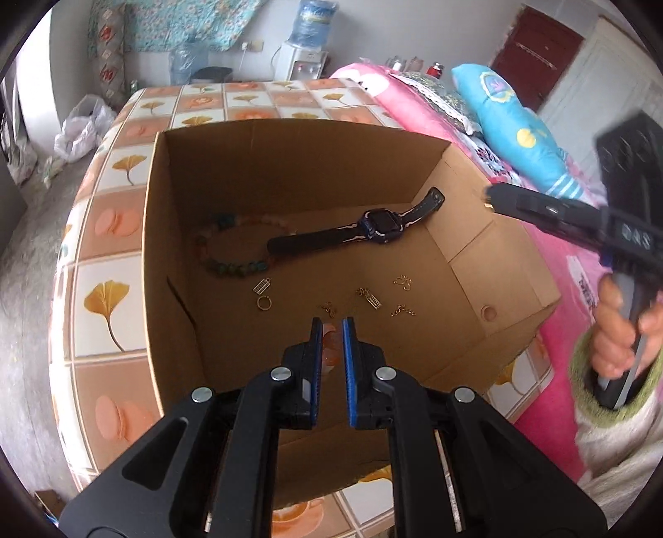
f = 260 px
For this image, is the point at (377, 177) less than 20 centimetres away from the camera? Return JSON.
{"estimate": false}
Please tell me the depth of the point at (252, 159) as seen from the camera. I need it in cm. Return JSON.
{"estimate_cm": 19.6}
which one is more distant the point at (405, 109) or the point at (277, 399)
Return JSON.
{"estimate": "point at (405, 109)"}
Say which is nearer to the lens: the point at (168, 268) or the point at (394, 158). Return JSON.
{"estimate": "point at (168, 268)"}
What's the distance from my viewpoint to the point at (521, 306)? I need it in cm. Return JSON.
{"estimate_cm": 21.5}
